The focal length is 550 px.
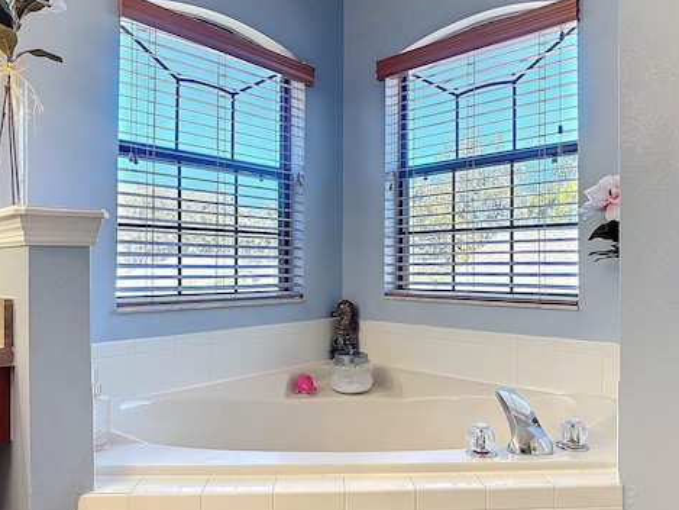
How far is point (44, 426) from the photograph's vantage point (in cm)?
120

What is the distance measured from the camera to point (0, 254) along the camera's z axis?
1.32 meters

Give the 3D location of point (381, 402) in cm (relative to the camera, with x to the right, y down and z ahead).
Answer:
(18, 64, 236)

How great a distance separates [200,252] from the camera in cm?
235

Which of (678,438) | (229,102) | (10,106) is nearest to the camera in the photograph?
(678,438)

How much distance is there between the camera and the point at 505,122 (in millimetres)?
2381

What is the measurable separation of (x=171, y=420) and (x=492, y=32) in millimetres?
2074

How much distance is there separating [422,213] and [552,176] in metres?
0.64

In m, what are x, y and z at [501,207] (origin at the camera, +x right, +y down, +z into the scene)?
(0.70, -0.20, 2.38)

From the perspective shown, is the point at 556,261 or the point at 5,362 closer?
the point at 5,362

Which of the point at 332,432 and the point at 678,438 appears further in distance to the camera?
the point at 332,432

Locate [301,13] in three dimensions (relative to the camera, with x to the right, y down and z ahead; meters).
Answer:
(-0.19, -1.20, 2.76)

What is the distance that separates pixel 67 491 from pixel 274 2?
2258 millimetres

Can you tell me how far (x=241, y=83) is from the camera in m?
2.54

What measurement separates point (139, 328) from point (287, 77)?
4.44 ft

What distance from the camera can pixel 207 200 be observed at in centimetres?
239

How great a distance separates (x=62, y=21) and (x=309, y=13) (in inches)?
48.6

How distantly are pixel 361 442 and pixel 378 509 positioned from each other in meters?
1.11

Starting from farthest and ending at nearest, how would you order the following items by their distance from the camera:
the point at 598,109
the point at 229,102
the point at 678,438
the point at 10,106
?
1. the point at 229,102
2. the point at 598,109
3. the point at 10,106
4. the point at 678,438

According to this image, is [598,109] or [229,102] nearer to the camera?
[598,109]

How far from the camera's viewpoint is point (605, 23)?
6.82 feet

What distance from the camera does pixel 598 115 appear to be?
82.4 inches

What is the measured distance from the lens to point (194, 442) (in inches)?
84.0
